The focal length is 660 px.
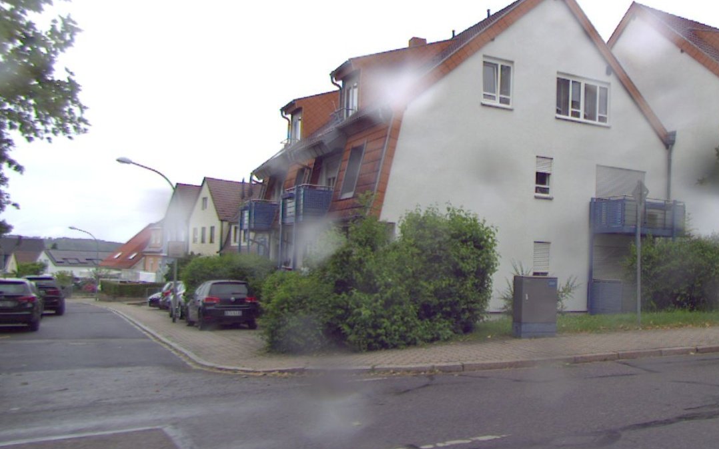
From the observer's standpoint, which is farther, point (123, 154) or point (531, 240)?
point (123, 154)

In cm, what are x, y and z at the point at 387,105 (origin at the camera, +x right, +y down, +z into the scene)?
(85, -336, 1947)

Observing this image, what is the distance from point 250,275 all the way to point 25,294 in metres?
7.26

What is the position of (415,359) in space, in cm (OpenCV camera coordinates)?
(82, 188, 944)

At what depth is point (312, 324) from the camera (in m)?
11.8

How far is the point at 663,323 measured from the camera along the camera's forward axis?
1304cm

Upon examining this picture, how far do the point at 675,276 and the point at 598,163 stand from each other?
5769mm

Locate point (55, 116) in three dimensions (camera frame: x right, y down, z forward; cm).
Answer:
(-434, -149, 1017)

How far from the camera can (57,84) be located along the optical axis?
10000mm

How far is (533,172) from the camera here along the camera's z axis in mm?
22525

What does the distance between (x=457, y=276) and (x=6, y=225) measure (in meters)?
17.0

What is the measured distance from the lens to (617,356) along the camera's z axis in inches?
384

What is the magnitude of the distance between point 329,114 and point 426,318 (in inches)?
571

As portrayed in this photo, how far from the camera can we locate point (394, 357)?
31.9ft

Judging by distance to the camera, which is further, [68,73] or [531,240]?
[531,240]

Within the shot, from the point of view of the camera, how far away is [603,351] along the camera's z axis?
33.0 ft

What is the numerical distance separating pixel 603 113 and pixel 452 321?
13.9 metres

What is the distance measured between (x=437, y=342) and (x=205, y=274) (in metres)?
15.9

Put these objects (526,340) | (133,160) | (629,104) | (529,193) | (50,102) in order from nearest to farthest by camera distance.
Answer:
(50,102), (526,340), (529,193), (629,104), (133,160)

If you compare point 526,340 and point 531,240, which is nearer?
point 526,340

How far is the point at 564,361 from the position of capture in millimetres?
9567

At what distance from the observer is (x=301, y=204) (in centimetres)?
2252

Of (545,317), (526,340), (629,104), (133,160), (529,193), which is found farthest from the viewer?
(133,160)
